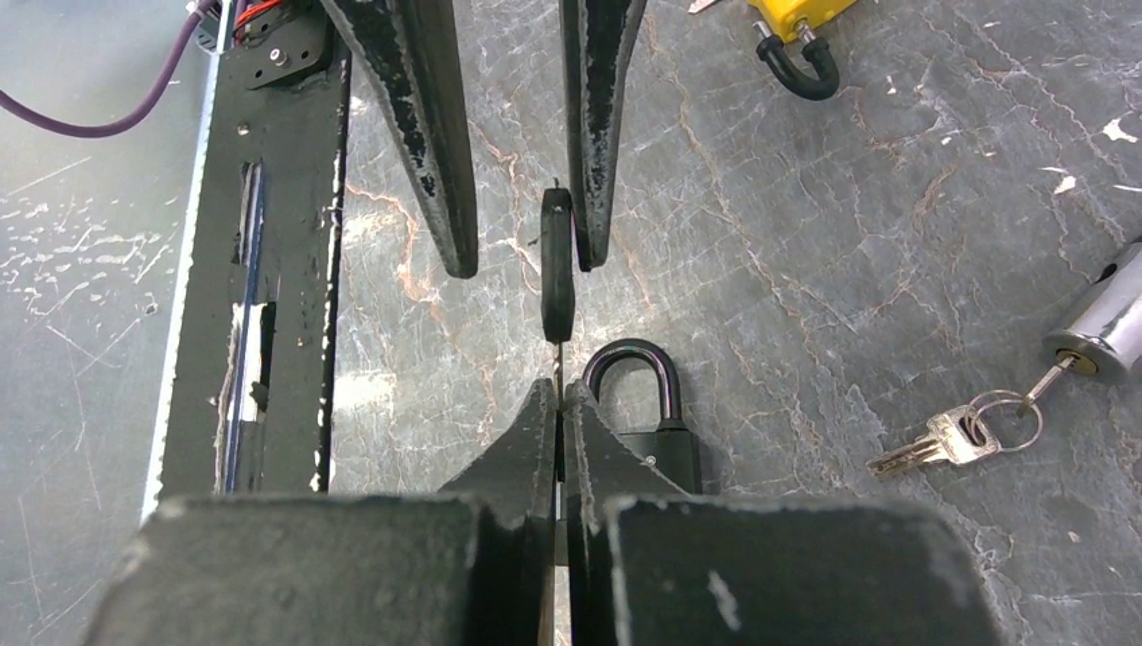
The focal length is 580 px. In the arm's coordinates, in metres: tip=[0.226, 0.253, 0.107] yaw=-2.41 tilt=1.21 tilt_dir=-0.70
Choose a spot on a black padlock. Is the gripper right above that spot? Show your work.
Black padlock: pixel (664, 447)
Where the gripper would land: (648, 432)
Error right in the picture ~ 0.011 m
Error up in the picture ~ -0.009 m
Picture right, in the arm's axes = (cos(yaw), sin(yaw)) = (cos(-2.41), sin(-2.41)) = (-0.744, -0.668)
Picture up, in the arm's axes = (-sin(yaw), cos(yaw)) = (0.668, -0.744)
Move = error right * picture right + error up * picture up = 0.011 * (-0.744, -0.668) + (-0.009) * (0.668, -0.744) = (-0.014, -0.001) m
Goal = tip + move = (0.226, 0.253) + (-0.014, -0.001) = (0.212, 0.252) m
Length of the move = sqrt((-0.014)**2 + (-0.001)**2) = 0.014 m
Lined up (within 0.02 m)? 0.014 < 0.02, so yes
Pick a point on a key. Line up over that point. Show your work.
Key: pixel (946, 444)
Where the gripper would land: (648, 432)
Error right in the picture ~ 0.105 m
Error up in the picture ~ -0.009 m
Picture right, in the arm's axes = (cos(yaw), sin(yaw)) = (cos(-2.41), sin(-2.41)) = (-0.744, -0.668)
Picture up, in the arm's axes = (-sin(yaw), cos(yaw)) = (0.668, -0.744)
Move = error right * picture right + error up * picture up = 0.105 * (-0.744, -0.668) + (-0.009) * (0.668, -0.744) = (-0.084, -0.063) m
Goal = tip + move = (0.226, 0.253) + (-0.084, -0.063) = (0.142, 0.190) m
Length of the move = sqrt((-0.084)**2 + (-0.063)**2) = 0.105 m
Lined up to begin with (within 0.02 m)? 0.105 >= 0.02, so no
